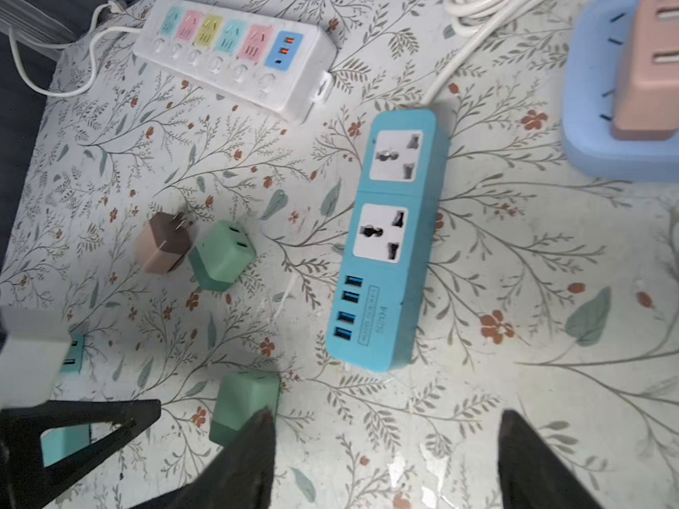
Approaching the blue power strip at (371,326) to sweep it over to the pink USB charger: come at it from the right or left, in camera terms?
left
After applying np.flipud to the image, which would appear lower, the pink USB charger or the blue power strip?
the pink USB charger
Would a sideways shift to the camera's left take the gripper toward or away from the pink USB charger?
away from
